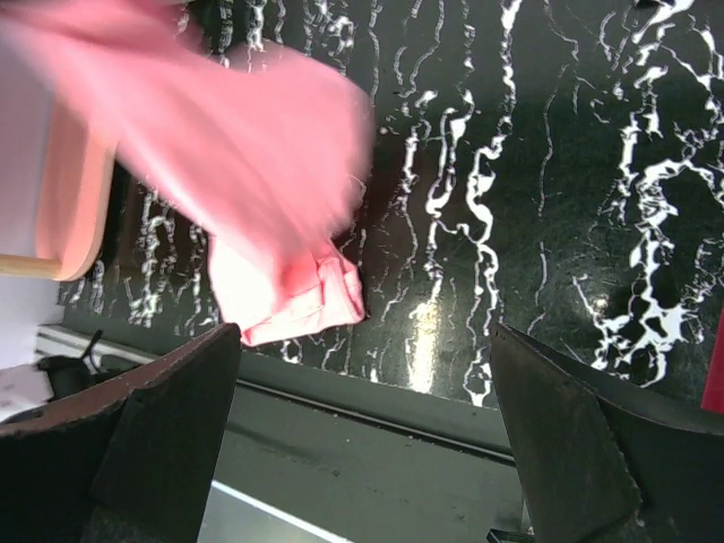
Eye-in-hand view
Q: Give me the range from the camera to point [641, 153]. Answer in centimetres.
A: about 34.4 centimetres
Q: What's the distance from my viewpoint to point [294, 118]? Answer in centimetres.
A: about 27.9 centimetres
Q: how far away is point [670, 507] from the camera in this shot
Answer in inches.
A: about 2.4 inches
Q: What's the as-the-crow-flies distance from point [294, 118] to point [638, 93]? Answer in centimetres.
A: about 27.4 centimetres
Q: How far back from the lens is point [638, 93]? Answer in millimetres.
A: about 348 millimetres
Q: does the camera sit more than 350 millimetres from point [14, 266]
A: yep
